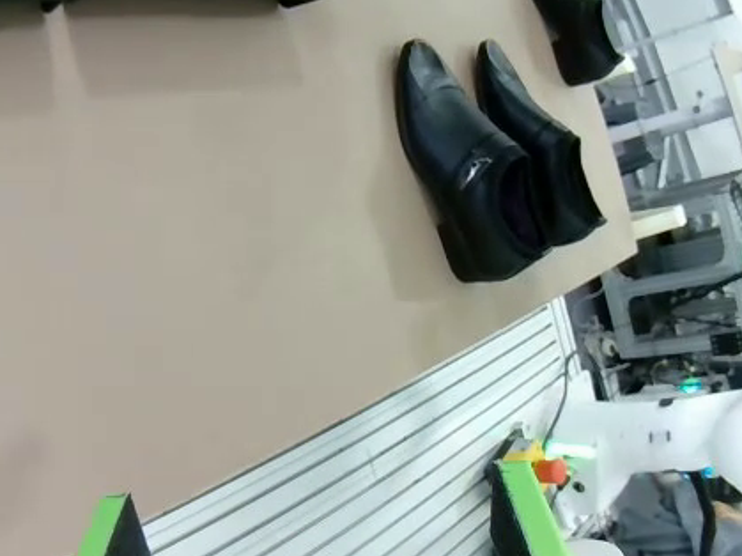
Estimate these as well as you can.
[request] Tell me if the black leather shoe at x=471, y=169 is wider than 24 cm. Answer in JSON.
[reply] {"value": false}
[request] What depth would a depth sensor at the camera report for the black leather shoe at x=471, y=169 in centimetres? Answer in JSON.
[reply] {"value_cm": 61.4}
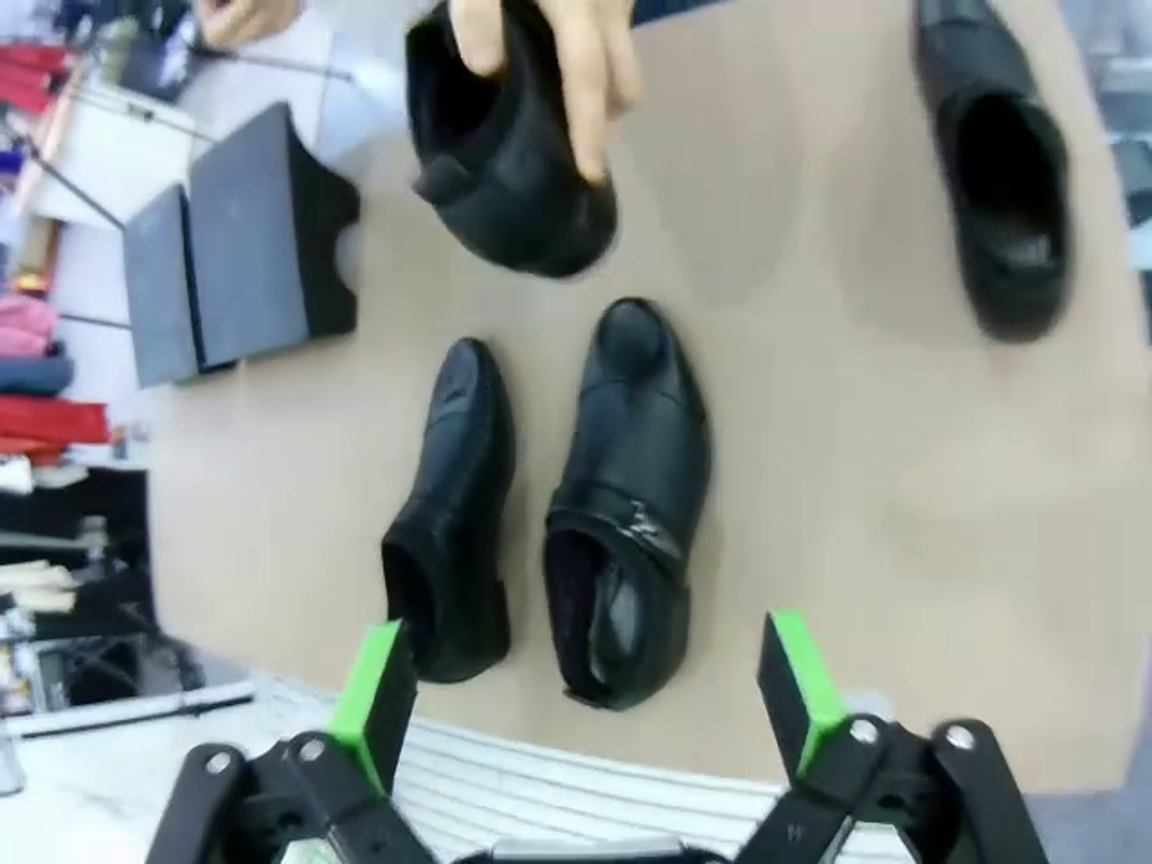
[request] Tell me if the black shoe at x=630, y=495 is wider than 6 cm. Answer in JSON.
[reply] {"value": true}
[request] What depth would a depth sensor at the camera report for the black shoe at x=630, y=495 in centimetres? Answer in JSON.
[reply] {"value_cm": 39.5}
